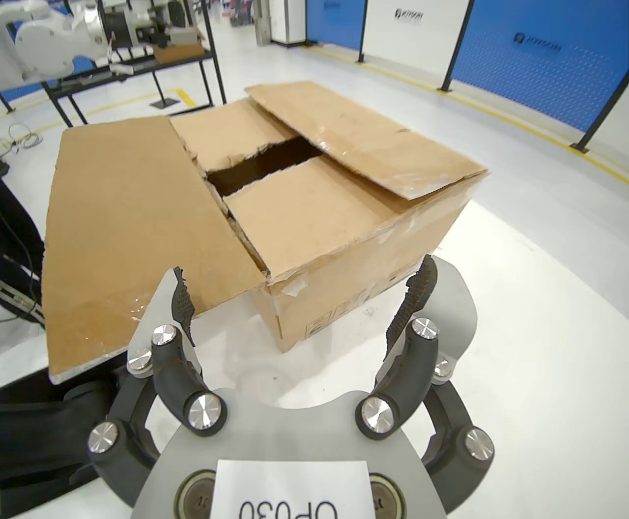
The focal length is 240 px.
- depth of the spot at column 288, row 27
Report lengths in mm. Answer in JSON.
- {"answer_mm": 3639}
- Give me the direct distance from the spot at column 496, row 66 to the spot at column 382, row 131. Report lengths in mm. Answer in JSON.
- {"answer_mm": 2969}
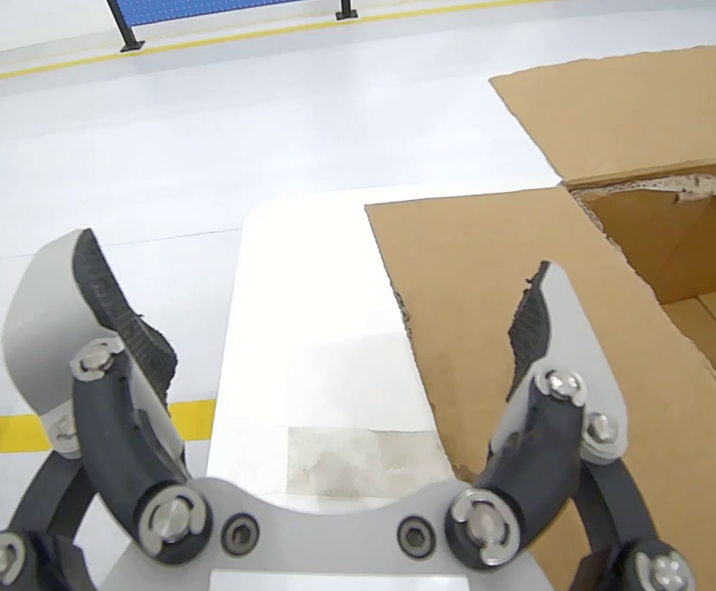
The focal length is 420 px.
- depth of the spot at column 79, row 79
Report lengths in mm. Answer in JSON.
- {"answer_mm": 2155}
- Give me the direct distance from the spot at column 292, row 73 to the spot at column 35, row 97. Report lengths in mm. Answer in JSON.
- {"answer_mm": 1482}
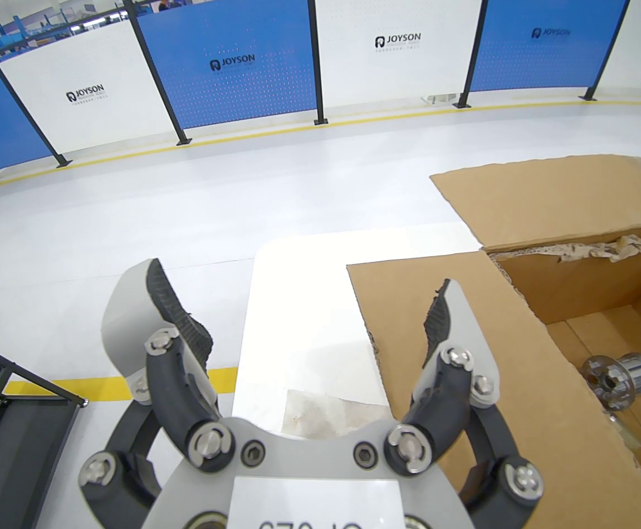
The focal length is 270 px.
- depth of the spot at column 171, row 107
Report lengths in mm. Answer in JSON.
- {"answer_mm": 2432}
- Give me the direct distance from the spot at column 529, row 87 to the spot at column 323, row 213. Report lengths in mm. Answer in JSON.
- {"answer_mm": 2733}
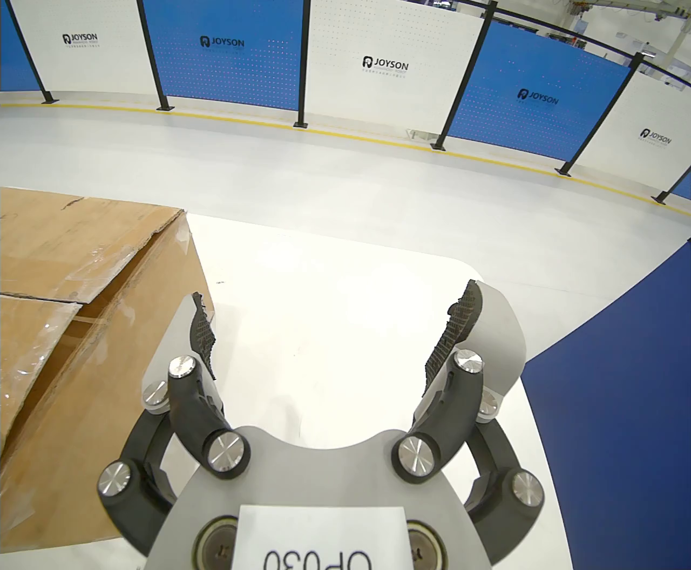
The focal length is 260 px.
- depth of the spot at column 437, row 22
Report lengths in mm. Answer in JSON.
- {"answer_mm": 1948}
- Give me the direct distance from the spot at column 544, row 88 to the spot at column 398, row 93. Report lengths in mm. Answer in JSON.
- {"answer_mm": 1403}
